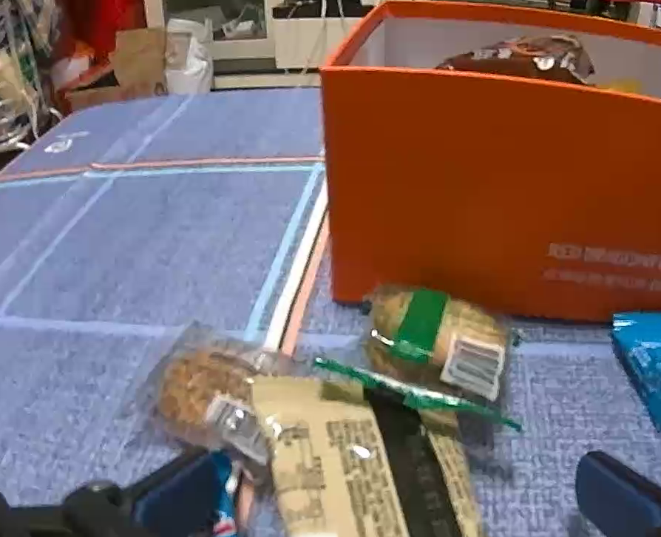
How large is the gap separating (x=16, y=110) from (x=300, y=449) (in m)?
1.355

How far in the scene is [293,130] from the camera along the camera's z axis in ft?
1.344

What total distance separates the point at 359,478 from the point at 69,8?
180.2cm

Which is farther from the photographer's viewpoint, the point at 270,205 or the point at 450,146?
the point at 270,205

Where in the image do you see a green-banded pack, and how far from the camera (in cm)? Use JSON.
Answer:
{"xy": [436, 339], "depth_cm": 18.0}

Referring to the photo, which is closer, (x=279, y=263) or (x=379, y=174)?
(x=379, y=174)

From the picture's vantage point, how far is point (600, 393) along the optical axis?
0.191 m

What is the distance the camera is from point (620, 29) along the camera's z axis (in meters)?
0.285

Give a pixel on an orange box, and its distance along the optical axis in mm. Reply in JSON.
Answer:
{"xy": [606, 198], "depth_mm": 181}

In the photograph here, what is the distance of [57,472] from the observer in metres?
0.180

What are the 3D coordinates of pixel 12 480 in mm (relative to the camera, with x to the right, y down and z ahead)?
(-126, 77, 177)

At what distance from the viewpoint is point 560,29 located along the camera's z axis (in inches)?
11.61

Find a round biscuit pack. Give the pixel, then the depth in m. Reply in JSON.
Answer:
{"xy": [200, 390], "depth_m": 0.177}

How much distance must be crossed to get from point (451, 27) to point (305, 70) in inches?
50.38

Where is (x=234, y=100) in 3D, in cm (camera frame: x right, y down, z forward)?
(-8.9, -15.1, 47.8)

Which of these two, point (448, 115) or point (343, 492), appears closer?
point (343, 492)

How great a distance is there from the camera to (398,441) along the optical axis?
156 millimetres

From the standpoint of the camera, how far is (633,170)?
0.172 m

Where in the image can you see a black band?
[429, 495]

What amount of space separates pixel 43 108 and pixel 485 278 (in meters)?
1.437

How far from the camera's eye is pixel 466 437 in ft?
0.595
